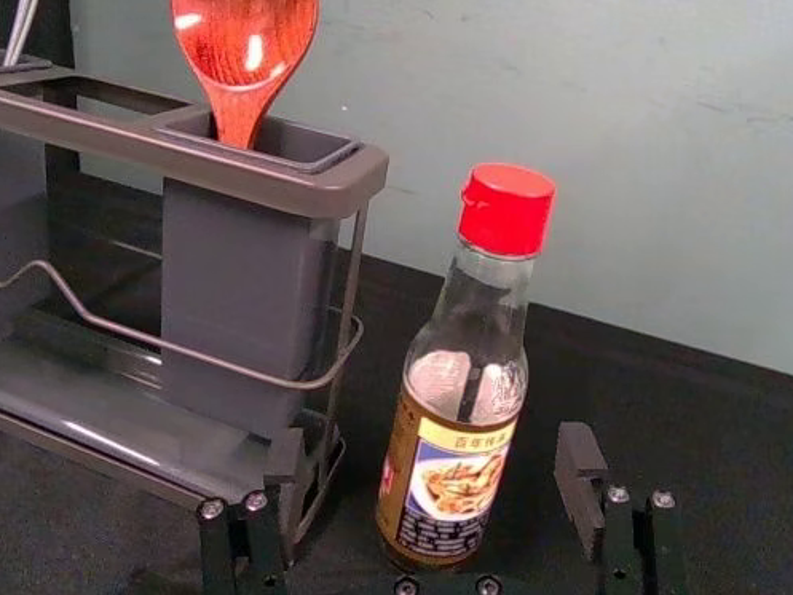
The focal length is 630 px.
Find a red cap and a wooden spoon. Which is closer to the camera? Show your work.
Red cap: pixel (506, 209), depth ≈ 19.7 cm
Wooden spoon: pixel (244, 10), depth ≈ 24.9 cm
Compare the depths: 19.7 < 24.9
Answer: red cap
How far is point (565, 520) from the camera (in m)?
0.30
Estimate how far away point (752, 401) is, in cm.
40.8
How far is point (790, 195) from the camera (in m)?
0.69
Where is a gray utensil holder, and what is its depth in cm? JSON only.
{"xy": [272, 176], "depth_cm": 20.2}
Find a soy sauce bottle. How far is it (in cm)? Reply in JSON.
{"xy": [449, 455], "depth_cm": 22.4}
